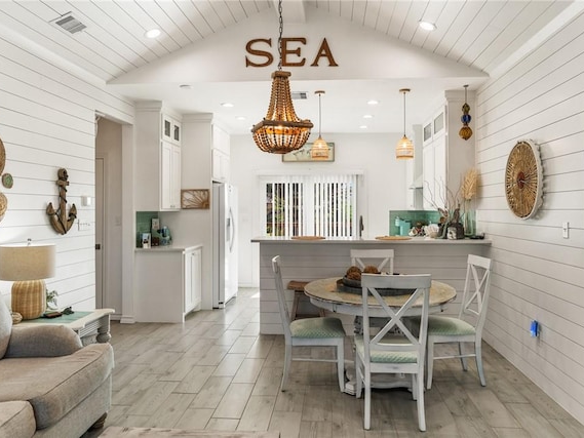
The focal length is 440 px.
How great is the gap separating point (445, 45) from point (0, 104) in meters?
3.80

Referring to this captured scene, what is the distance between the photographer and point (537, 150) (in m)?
3.29

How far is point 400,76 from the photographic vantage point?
4393 millimetres

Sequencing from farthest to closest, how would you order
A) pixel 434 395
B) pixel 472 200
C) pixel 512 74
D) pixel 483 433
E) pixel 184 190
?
pixel 184 190 → pixel 472 200 → pixel 512 74 → pixel 434 395 → pixel 483 433

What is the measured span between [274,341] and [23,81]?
326cm

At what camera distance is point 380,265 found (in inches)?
177

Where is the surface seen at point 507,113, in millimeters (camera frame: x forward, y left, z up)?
(3934, -1967, 964)

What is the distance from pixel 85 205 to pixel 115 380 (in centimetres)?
182

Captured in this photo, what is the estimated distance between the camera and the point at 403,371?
2744mm

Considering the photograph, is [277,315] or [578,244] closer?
[578,244]

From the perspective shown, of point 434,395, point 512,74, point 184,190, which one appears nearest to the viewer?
point 434,395

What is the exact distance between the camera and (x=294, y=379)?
11.6ft

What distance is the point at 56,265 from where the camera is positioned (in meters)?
3.99

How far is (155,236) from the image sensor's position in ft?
19.0

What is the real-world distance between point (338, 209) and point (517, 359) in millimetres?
4454

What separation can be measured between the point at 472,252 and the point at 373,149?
3425 mm

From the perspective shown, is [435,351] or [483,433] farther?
[435,351]

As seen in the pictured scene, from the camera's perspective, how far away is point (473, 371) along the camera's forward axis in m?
3.65

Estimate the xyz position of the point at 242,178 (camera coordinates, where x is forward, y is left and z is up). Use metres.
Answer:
(7.88, 0.89, 0.72)

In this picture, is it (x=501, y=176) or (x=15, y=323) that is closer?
(x=15, y=323)

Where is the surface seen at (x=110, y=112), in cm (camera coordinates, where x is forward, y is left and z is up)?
(486, 201, 118)

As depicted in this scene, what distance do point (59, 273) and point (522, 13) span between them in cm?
440

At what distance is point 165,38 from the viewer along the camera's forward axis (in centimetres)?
432
